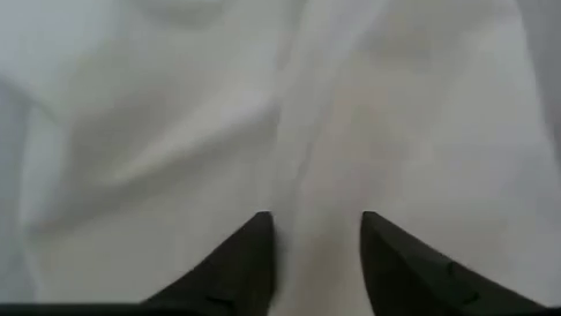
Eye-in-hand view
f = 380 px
Prompt: Estimate depth: pixel (32, 240). (Unit: mm) Roughly is fine. Number only.
Response: 106

Prompt: How far off is pixel (167, 237) from whoever took this picture? (Unit: mm) Roughly is fine. Number only.
Response: 114

Prompt: Quick one: depth of pixel (552, 22)? (Unit: mm) Roughly is fine. Number only.
Response: 138

Prompt: Need depth of pixel (133, 12) from the camera. (Unit: mm) Roughly is fine. Number only.
Response: 118

Prompt: Depth reading at pixel (312, 273)? (Unit: mm) Roughly is fine. Number only.
Response: 117

Prompt: Looking at this photo, what's the depth of pixel (383, 75)? (Unit: mm) Roughly is fine. Number only.
Response: 128

Prompt: Tell me the distance between the camera and pixel (398, 185). (Unit: mm) Roughly is fine. Number only.
Response: 124

